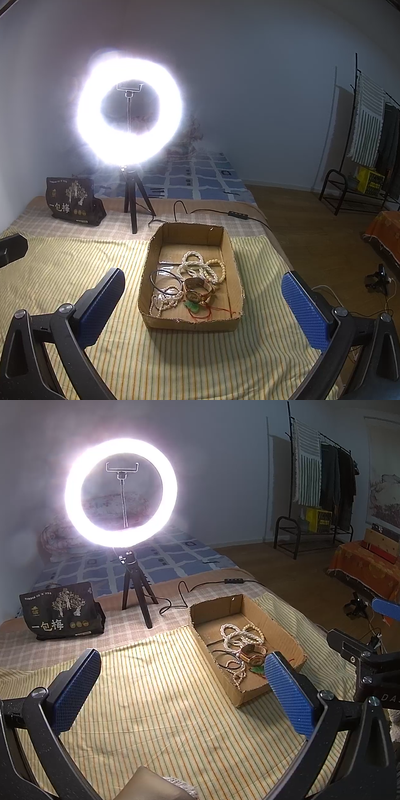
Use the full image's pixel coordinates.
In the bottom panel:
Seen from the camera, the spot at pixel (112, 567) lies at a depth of 89.1cm.
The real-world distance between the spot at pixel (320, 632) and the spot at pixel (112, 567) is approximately 90.3cm.
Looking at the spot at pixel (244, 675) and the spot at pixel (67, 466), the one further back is the spot at pixel (67, 466).
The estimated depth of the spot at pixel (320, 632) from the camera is 49.8cm.
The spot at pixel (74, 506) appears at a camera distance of 32.4cm.
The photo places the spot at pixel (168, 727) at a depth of 29.2cm.
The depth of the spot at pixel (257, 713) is 31.5cm.
